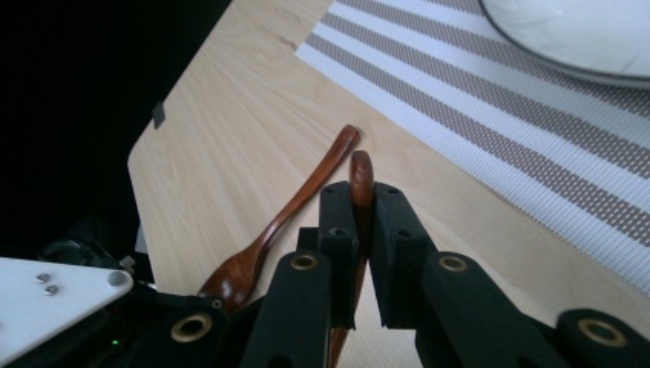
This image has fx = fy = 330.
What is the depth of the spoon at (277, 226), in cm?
23.7
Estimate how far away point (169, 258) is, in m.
0.33
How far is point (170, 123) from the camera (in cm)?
42.5
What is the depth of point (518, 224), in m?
0.15
